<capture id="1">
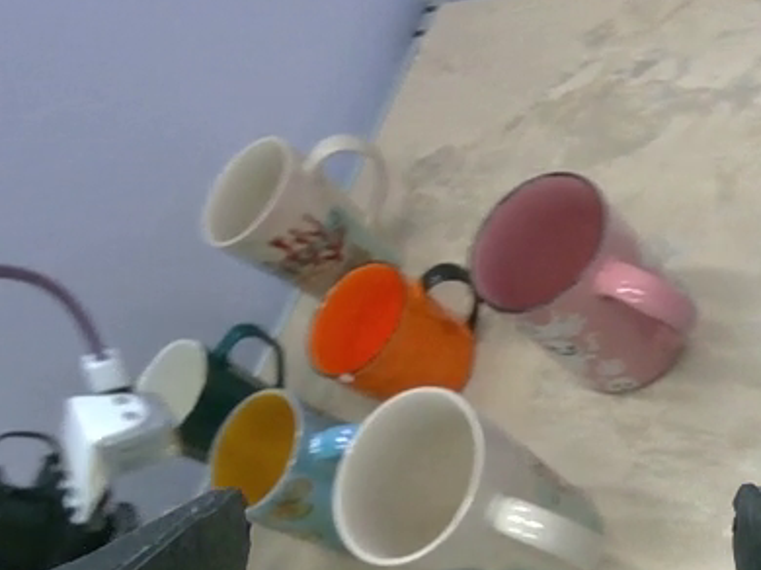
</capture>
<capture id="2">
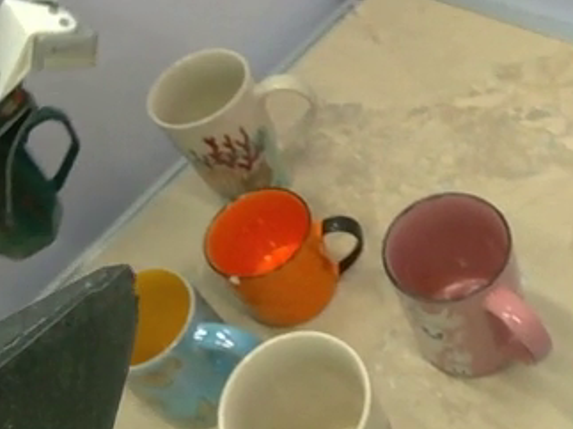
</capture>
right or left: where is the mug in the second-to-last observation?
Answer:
right
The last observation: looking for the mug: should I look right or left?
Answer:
right
